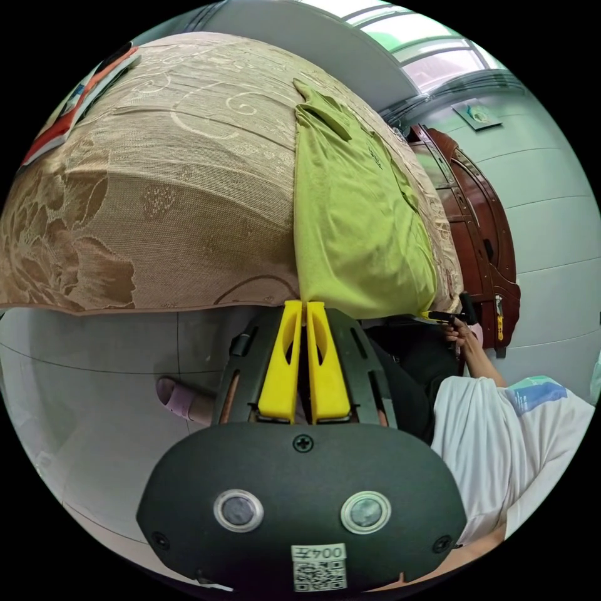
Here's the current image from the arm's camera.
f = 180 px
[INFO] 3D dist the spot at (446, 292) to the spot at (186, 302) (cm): 121
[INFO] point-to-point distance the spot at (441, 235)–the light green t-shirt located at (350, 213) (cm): 139
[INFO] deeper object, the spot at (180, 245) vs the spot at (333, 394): spot at (180, 245)
